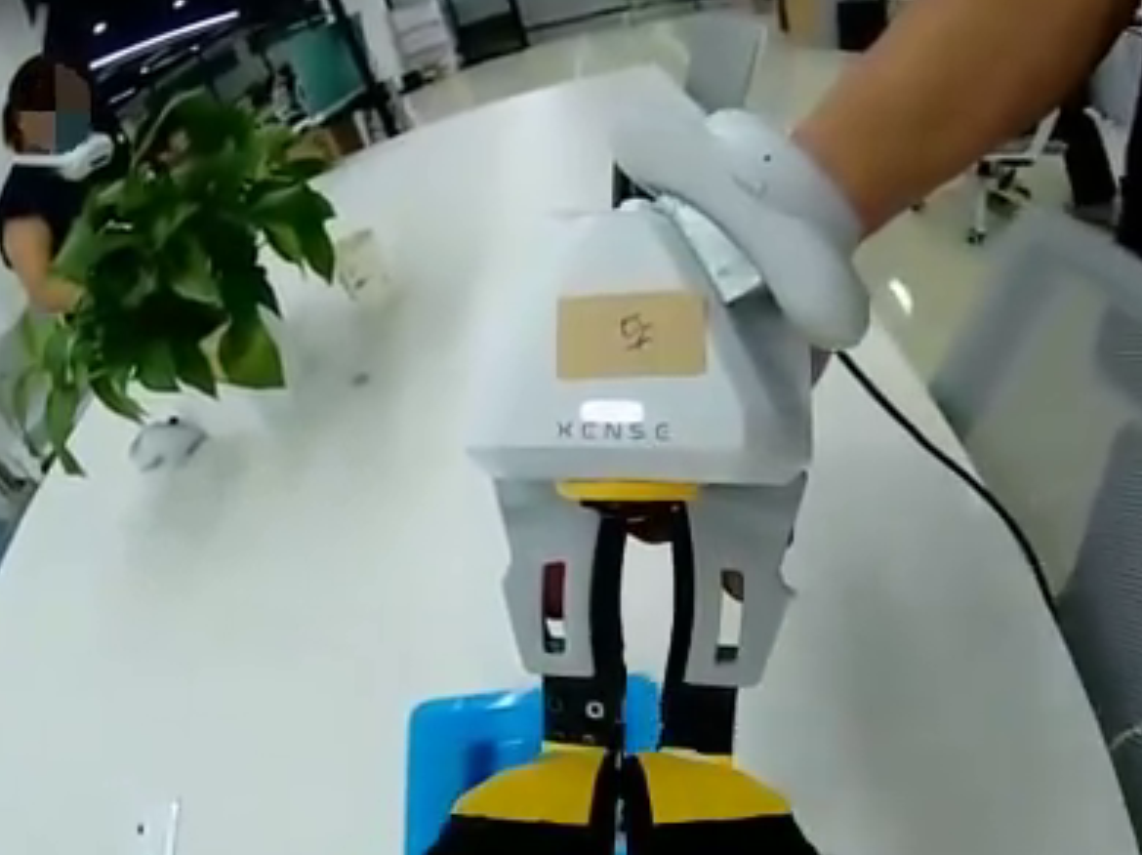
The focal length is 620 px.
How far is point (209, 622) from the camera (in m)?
0.414
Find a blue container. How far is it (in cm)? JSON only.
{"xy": [464, 736], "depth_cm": 29.7}
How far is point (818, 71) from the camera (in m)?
3.427
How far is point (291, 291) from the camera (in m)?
0.822
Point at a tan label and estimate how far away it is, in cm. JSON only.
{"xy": [613, 338], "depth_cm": 10.3}
